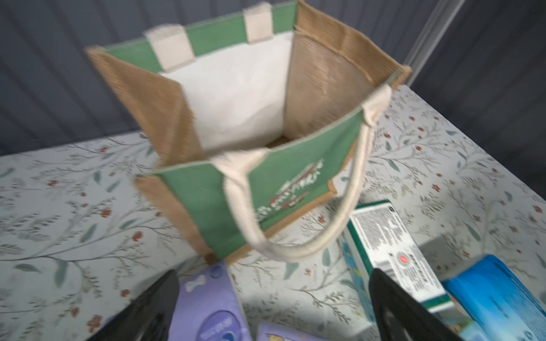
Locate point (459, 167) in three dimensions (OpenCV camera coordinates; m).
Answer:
(0.422, -0.006, 0.432)

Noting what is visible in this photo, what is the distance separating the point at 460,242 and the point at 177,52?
50.9 centimetres

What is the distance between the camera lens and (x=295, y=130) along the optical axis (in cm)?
35.4

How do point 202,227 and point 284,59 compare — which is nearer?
point 202,227

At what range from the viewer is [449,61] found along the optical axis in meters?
0.530

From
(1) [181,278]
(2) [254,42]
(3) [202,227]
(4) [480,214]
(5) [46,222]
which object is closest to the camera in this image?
(3) [202,227]

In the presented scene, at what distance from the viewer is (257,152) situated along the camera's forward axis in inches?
4.58

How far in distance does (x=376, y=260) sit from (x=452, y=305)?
0.091 meters

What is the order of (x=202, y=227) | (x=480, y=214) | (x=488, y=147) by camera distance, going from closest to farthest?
(x=202, y=227), (x=480, y=214), (x=488, y=147)

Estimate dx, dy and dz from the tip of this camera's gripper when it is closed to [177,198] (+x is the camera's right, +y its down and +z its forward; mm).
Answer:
(-64, -32, 34)

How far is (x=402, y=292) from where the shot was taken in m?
0.075

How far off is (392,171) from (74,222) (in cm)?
59.4

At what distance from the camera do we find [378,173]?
407 mm

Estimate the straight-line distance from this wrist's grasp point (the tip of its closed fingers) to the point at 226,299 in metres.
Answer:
0.158

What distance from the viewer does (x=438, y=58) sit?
0.553m

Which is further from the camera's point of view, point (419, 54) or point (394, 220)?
point (419, 54)

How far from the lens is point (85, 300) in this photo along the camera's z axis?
25.5 cm

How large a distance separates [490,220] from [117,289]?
0.641 metres

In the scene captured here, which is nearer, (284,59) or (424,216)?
(284,59)

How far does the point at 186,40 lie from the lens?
0.673 feet

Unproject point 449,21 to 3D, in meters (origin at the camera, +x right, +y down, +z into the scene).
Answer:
(0.471, -0.373, 0.511)

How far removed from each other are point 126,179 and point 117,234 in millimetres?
102

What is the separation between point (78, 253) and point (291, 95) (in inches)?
15.73

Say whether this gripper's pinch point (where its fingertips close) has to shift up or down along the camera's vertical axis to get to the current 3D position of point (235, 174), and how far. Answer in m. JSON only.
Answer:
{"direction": "up", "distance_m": 0.048}

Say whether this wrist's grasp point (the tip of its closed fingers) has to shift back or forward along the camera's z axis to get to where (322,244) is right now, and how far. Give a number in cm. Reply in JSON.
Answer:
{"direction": "forward", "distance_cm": 9.8}

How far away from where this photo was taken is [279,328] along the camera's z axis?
0.693 ft

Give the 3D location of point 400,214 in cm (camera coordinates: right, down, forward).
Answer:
(23.9, 7.8, 35.7)
